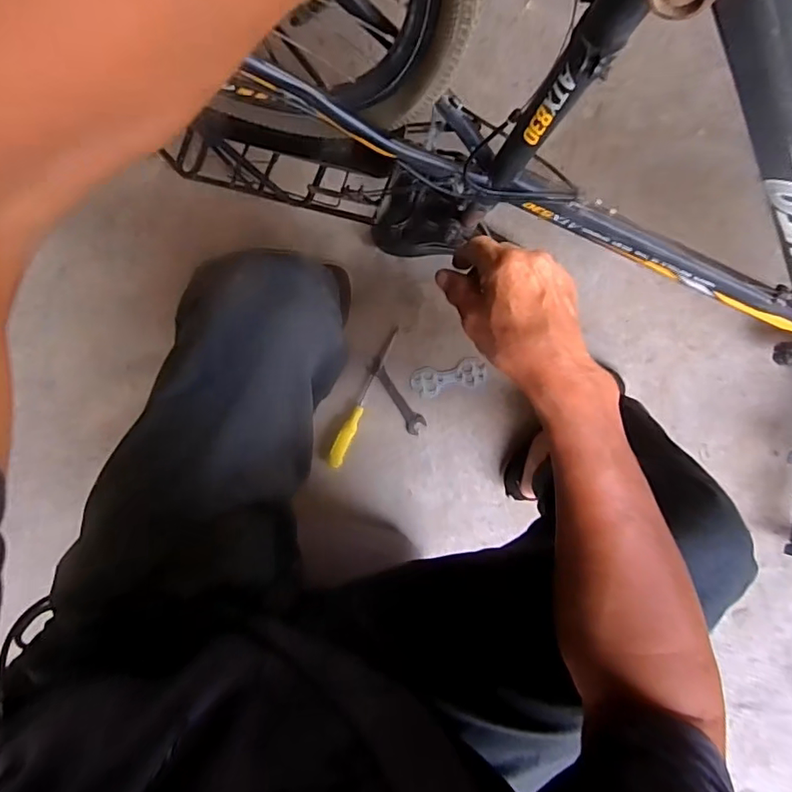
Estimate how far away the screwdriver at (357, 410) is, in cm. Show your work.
Edge pixels: (394, 328), (330, 467)
True span across the view ≈ 25.4 cm
Apparent span = √((394 - 330)² + (467 - 328)²) = 153 px
Focal length ≈ 520 px
Distance = focal length · true span / apparent span = 520 · 25.4 / 153 = 86.3 cm
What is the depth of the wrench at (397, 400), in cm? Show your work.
Edge pixels: (373, 375), (419, 433)
True span across the view ≈ 12.4 cm
Apparent span = √((419 - 373)² + (433 - 375)²) = 74 px
Distance = focal length · true span / apparent span = 520 · 12.4 / 74 = 87.1 cm
